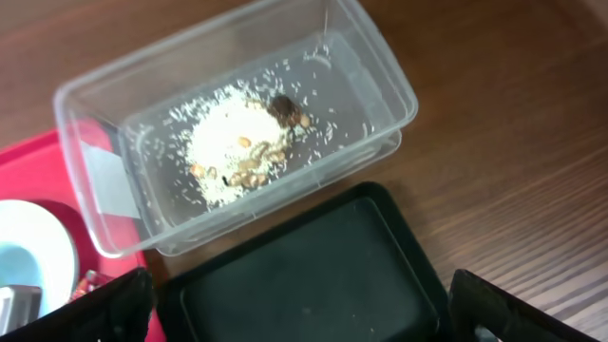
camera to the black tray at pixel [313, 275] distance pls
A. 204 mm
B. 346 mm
B
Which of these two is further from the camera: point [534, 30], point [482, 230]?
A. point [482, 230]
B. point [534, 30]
B
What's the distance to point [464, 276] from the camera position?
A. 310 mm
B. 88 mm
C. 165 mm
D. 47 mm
B
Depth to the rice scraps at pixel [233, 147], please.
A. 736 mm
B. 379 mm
B
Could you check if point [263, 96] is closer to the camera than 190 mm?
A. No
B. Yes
A
